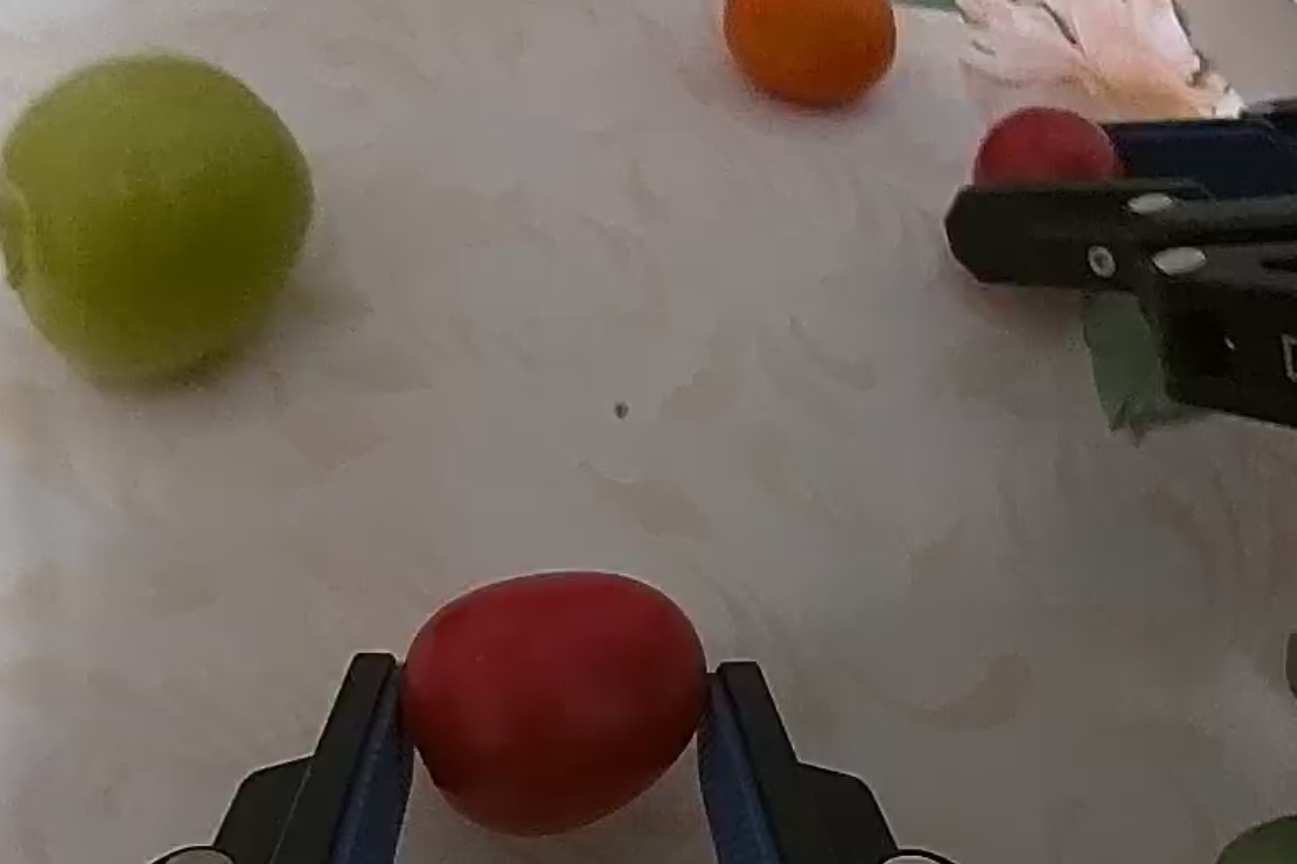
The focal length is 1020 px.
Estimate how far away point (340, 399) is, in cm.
16.7
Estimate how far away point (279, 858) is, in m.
0.081
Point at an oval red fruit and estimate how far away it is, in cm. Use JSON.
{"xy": [551, 703], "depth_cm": 10.3}
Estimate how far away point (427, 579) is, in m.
0.148
